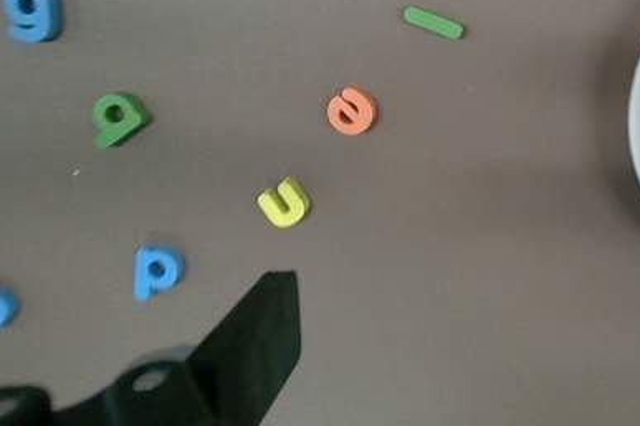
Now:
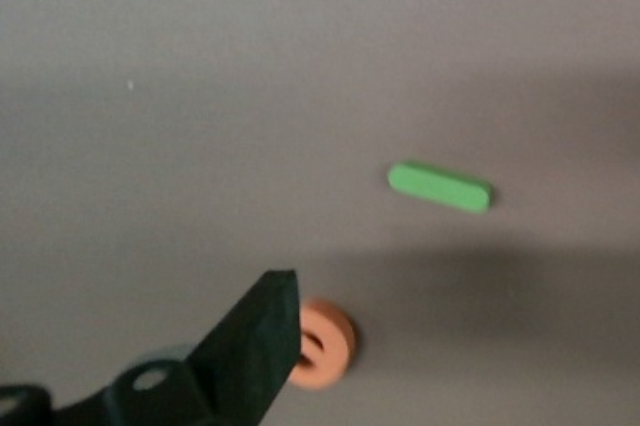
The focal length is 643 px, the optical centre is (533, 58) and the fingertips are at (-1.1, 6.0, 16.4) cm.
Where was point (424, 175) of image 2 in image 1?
[425, 14]
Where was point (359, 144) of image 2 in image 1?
out of view
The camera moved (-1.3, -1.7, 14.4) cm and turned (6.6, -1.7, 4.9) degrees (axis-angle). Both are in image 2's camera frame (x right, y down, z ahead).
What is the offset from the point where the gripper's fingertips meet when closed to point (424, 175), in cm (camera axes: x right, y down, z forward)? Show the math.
In image 1: (425, 14)
Lens distortion: small
Without the rotation = (425, 14) rotated by (-6.6, 1.7, -4.9) degrees = (444, 97)
Shift in y = 97 - 175 = -78 px
Pixels from centre = 97 - 58 = 39 px
Depth = (focal length * move down - pixels from centre * move ahead) / shift = (643 * (-1.7) - 39 * 14.4) / (-78) = (-1093.1 - 561.6) / (-78) = -1654.7 / (-78) = 21.2 cm
Right of the camera = (x - centre x) * depth / focal length = (424 - 533) * 21.2 / 643 = -3.6 cm
Down from the camera = (y - centre y) * depth / focal length = (175 - 58) * 21.2 / 643 = 3.9 cm
Offset = (right, down, depth) - fingertips = (-3.6, 3.9, 21.2) - (-1.1, 6.0, 16.4) = (-2.5, -2.1, 4.8) cm
Between the fingers? no
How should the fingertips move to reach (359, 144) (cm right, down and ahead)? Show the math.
In image 1: out of view, so can't triangulate
Estimated depth ~ 21.1 cm
Right of the camera = (x - centre x) * depth / focal length = (359 - 533) * 21.1 / 643 = -5.7 cm
Down from the camera = (y - centre y) * depth / focal length = (144 - 58) * 21.1 / 643 = 2.8 cm
Offset = (right, down, depth) - fingertips = (-5.7, 2.8, 21.1) - (-1.1, 6.0, 16.4) = (-4.6, -3.2, 4.7) cm
Between the fingers? no
